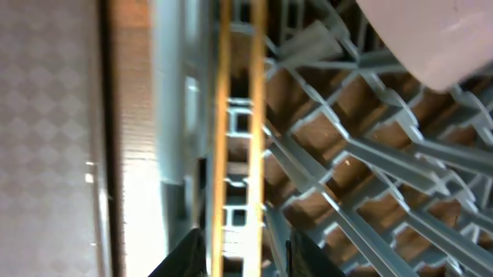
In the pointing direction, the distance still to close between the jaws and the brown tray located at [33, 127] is 10.3 cm.
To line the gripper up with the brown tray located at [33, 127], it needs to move 14.3 cm left.
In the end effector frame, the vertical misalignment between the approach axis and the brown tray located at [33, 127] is 0.9 cm up.
